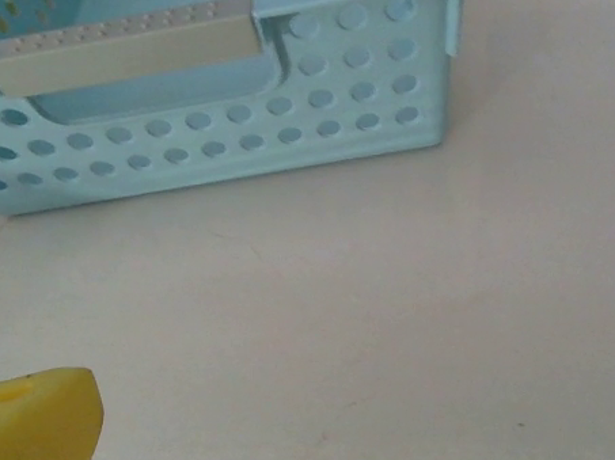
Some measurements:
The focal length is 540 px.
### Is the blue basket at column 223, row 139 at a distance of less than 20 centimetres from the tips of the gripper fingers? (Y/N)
Y.

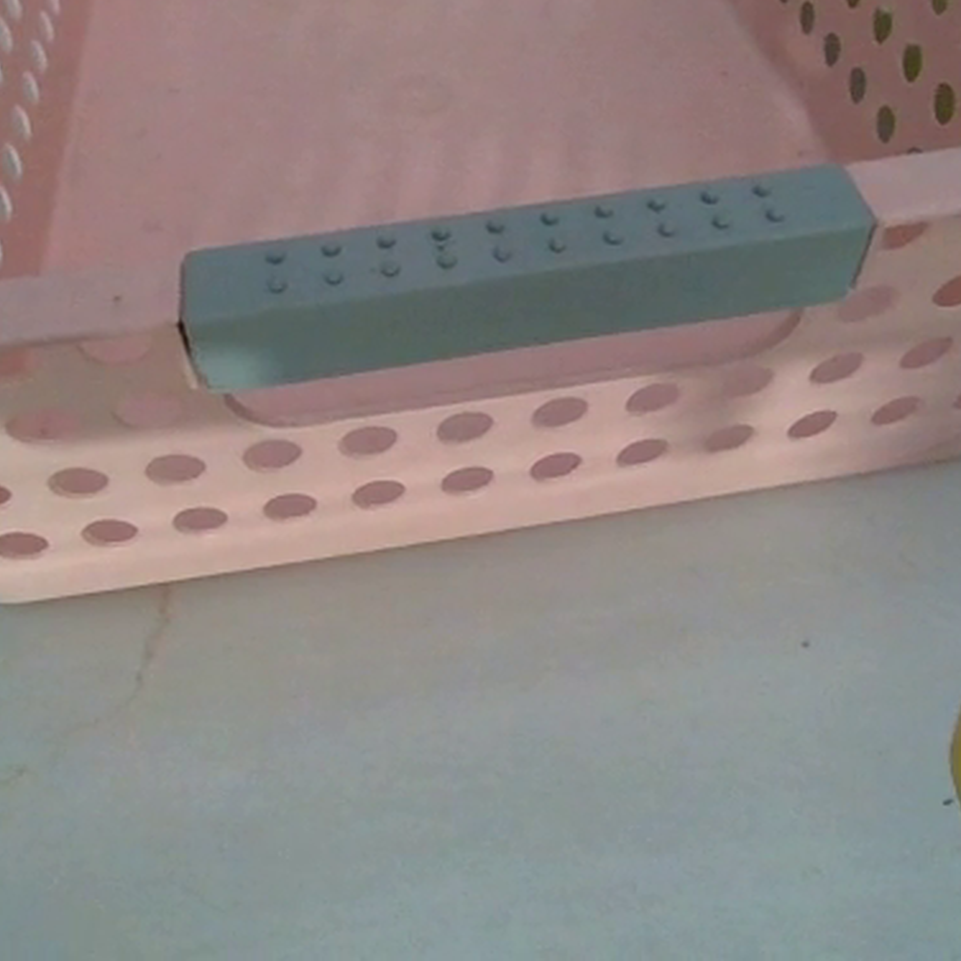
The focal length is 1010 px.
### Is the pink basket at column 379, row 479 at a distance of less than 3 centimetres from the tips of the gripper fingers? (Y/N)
N.

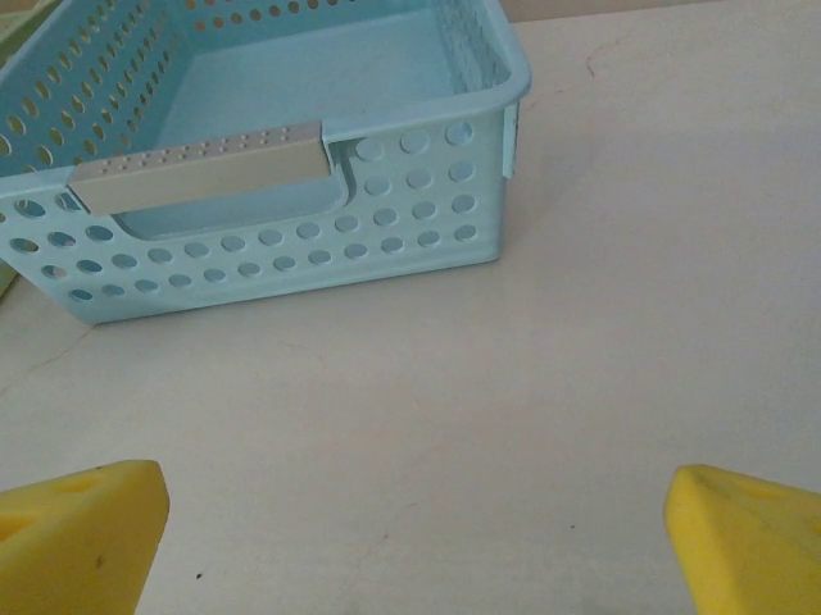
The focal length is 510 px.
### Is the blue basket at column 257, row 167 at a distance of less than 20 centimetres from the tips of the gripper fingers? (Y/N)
Y.

